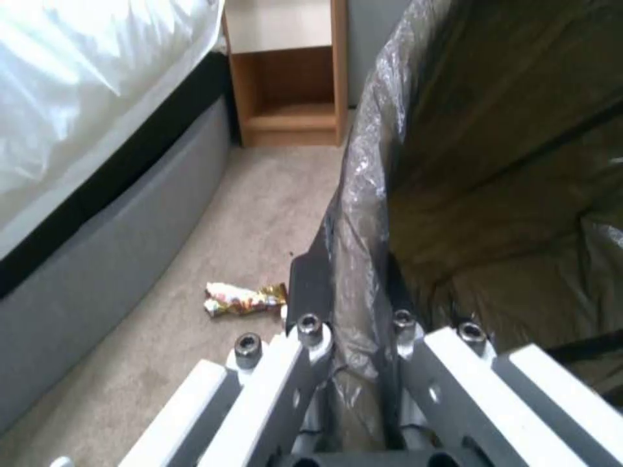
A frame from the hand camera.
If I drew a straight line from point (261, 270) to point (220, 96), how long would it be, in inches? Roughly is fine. 23 inches
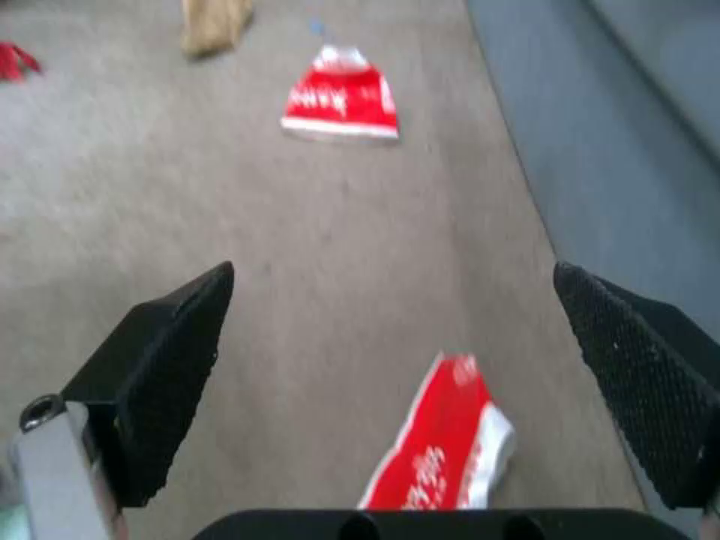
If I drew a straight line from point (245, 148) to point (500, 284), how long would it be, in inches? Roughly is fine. 14 inches
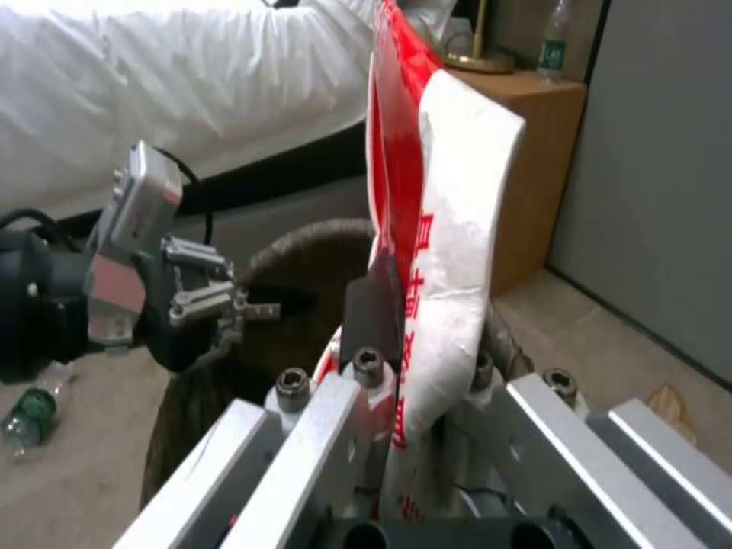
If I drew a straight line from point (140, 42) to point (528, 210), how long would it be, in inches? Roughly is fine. 39 inches
